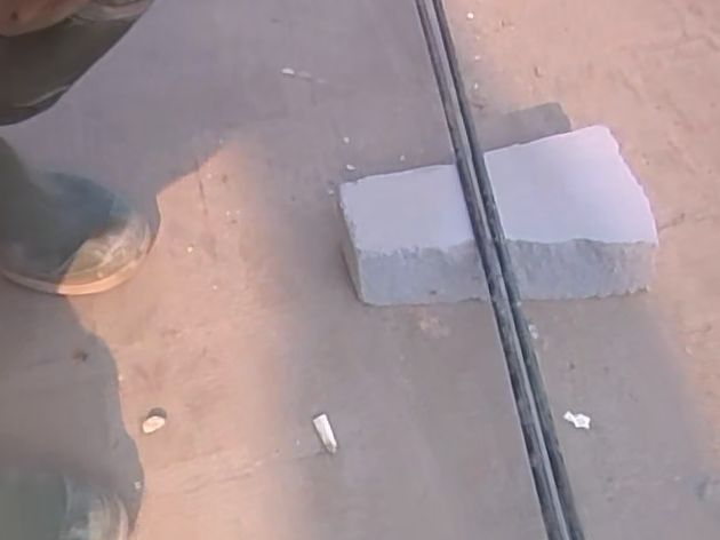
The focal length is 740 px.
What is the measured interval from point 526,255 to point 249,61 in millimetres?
379

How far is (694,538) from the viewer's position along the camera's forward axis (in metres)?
0.486

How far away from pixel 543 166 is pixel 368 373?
8.32 inches

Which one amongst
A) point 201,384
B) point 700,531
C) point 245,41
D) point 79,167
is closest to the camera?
point 700,531

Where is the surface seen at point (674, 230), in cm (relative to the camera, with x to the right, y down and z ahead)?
(27.3, -3.4, 63.8)

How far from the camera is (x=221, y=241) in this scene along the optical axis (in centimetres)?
64.0

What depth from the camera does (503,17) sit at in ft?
2.556

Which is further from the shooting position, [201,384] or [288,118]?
[288,118]

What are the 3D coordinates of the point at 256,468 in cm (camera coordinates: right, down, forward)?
(-7.4, 14.3, 53.0)

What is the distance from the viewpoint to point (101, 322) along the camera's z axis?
1.952 ft

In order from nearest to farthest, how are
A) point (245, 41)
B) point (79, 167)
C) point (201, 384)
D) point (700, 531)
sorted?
1. point (700, 531)
2. point (201, 384)
3. point (79, 167)
4. point (245, 41)

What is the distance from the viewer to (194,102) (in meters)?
0.738

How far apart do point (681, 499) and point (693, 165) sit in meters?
0.312

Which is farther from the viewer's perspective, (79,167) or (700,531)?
(79,167)

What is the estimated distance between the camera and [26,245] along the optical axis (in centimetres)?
57.9

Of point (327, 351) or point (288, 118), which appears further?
point (288, 118)

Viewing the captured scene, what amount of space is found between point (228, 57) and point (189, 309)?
30.1 cm

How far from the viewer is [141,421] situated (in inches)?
21.83

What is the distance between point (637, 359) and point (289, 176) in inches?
13.28

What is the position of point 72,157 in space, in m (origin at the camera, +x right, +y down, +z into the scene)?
(-0.277, -0.109, 0.710)

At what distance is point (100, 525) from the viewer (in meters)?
0.468

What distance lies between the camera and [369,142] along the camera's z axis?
689mm

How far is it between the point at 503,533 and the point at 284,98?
17.86 inches
